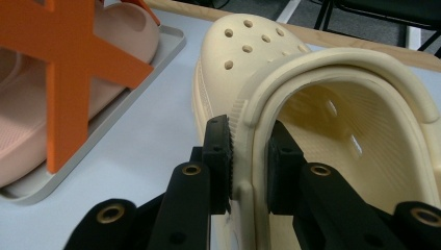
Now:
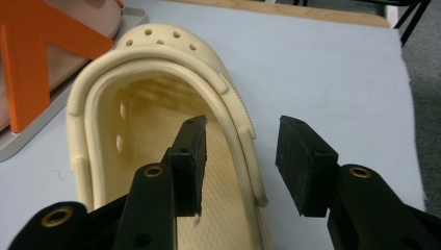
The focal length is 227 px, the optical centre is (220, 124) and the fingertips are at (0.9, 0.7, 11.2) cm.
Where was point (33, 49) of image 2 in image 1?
[78, 84]
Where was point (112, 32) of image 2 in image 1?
[150, 57]
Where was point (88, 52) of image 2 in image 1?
[127, 80]
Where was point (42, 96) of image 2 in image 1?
[80, 132]
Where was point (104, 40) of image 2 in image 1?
[143, 66]
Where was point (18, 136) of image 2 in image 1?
[53, 177]
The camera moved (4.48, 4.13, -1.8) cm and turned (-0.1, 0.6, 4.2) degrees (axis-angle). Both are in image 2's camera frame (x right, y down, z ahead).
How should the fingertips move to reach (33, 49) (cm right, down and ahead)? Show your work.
In image 1: (78, 84)
Lens distortion: small
Corrected for the turn = (78, 84) rotated by (0.1, -0.6, -4.2) degrees = (72, 94)
Disparity in y = 94 - 49 = 45 px
Pixels from centre = 94 - 124 = -30 px
Depth = (focal length * move down - pixels from centre * move ahead) / disparity = (227 * 4.13 - (-30) * (-1.8)) / 45 = (937.51 - 54) / 45 = 883.51 / 45 = 19.6 cm
Right of the camera ≈ -16.3 cm
Down from the camera ≈ -6.6 cm
Offset = (right, down, depth) - fingertips = (-16.3, -6.6, 19.6) - (0.9, 0.7, 11.2) = (-17.2, -7.3, 8.4) cm
If I closed now, would that point be between the fingertips? no
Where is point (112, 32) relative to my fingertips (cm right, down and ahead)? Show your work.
In image 1: (150, 57)
Lens distortion: small
Corrected for the turn = (150, 57) rotated by (0.1, -0.6, -4.2) degrees = (143, 62)
Disparity in x = 143 - 112 = 31 px
Pixels from centre = 143 - 220 = -77 px
Depth = (focal length * move right - pixels from centre * move ahead) / disparity = (227 * 4.48 - (-77) * (-1.8)) / 31 = (1016.96 - 138.6) / 31 = 878.36 / 31 = 28.3 cm
Right of the camera = (x - centre x) * depth / focal length = (112 - 220) * 28.3 / 227 = -13.5 cm
Down from the camera = (y - centre y) * depth / focal length = (32 - 124) * 28.3 / 227 = -11.5 cm
Offset = (right, down, depth) - fingertips = (-13.5, -11.5, 28.3) - (0.9, 0.7, 11.2) = (-14.4, -12.2, 17.1) cm
If I closed now, would that point be between the fingertips? no
